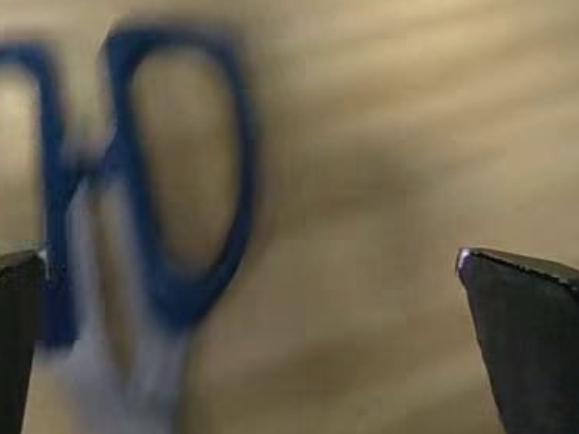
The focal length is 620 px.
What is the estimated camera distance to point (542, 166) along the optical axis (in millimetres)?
173

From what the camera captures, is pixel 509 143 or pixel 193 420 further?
pixel 509 143

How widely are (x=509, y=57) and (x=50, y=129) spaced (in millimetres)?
126

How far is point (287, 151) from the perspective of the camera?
16.0 cm

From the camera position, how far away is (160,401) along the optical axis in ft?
0.453

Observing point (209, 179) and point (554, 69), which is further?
point (554, 69)

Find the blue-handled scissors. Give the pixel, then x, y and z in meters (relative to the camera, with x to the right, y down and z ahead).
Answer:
(90,207), at (-0.049, -0.002, 0.148)

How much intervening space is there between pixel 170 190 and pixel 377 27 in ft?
0.241

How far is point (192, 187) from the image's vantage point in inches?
6.04

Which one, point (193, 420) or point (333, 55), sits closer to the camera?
point (193, 420)

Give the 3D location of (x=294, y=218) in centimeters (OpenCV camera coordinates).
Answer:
(0.1, 0.0, 15.6)

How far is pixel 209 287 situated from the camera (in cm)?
14.8

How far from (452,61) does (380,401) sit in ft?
0.306

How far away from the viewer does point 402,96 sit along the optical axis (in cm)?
17.1

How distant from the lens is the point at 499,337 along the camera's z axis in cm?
9.8

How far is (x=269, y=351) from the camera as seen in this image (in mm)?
147

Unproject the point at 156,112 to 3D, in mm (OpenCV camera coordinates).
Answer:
(-34, -27, 157)

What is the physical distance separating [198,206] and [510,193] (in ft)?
0.267
